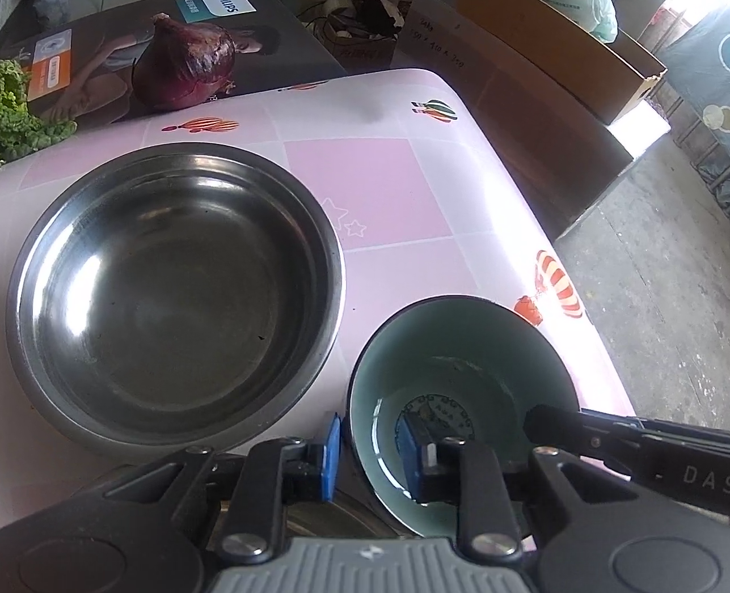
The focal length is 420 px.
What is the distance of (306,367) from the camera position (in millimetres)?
174

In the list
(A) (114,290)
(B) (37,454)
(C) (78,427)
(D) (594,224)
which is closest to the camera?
(C) (78,427)

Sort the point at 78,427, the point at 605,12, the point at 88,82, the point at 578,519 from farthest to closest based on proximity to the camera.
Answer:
the point at 605,12, the point at 88,82, the point at 78,427, the point at 578,519

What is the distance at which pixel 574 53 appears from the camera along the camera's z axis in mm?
589

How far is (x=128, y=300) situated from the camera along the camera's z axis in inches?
8.32

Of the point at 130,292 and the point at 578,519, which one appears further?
the point at 130,292

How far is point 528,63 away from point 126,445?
0.821 metres

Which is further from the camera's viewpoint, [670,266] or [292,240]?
[670,266]

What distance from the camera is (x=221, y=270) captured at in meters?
0.228

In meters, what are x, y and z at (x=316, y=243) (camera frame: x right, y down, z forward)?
(-0.024, -0.026, 0.208)

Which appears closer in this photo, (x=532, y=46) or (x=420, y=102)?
(x=420, y=102)

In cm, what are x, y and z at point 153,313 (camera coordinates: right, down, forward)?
(-11.6, 0.8, 21.3)

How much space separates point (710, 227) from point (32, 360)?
214.1 cm

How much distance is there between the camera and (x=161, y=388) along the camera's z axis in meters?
0.197

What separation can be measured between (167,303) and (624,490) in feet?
0.737

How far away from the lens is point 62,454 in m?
0.168

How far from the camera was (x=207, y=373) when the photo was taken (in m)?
0.207

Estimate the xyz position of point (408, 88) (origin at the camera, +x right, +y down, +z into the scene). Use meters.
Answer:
(0.042, -0.208, 0.386)

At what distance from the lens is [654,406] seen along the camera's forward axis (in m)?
0.882

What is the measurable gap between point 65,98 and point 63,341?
1.164ft

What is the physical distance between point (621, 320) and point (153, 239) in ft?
3.641

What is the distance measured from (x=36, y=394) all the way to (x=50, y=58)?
51.6 cm

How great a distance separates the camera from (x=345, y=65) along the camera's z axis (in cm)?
108.6
